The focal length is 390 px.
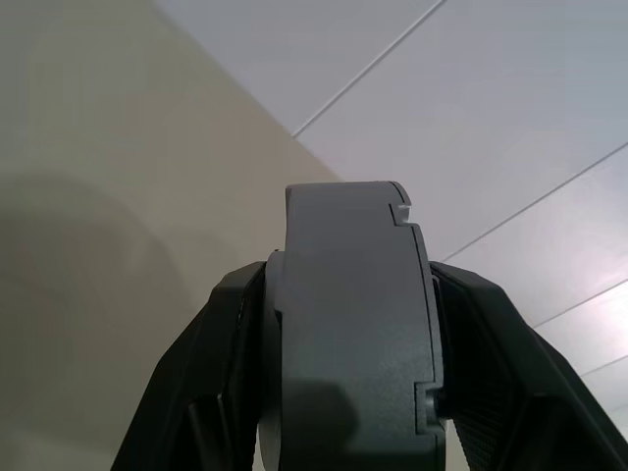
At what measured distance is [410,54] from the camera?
0.488 meters

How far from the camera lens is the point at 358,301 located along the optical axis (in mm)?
71

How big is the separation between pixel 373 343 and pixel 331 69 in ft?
1.606

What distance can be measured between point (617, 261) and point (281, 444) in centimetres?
95.0

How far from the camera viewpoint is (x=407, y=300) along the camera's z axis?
0.236 ft

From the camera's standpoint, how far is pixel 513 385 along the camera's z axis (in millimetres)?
58

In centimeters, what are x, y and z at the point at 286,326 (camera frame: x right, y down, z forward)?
(-0.5, 1.5, 6.9)

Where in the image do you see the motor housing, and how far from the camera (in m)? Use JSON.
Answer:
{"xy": [353, 325], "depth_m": 0.069}

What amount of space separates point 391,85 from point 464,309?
0.500 m

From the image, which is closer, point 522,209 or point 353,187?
point 353,187

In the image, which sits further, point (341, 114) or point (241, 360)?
point (341, 114)

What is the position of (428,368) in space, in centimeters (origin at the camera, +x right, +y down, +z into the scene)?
(2.0, 2.2, 6.6)

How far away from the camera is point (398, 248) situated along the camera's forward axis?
0.079m

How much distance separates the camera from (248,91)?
1.569 ft

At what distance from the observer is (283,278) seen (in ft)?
0.243

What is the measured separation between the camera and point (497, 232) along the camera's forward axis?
69.9cm

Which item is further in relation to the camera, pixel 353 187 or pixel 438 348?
pixel 353 187

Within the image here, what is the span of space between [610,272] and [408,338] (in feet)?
3.104
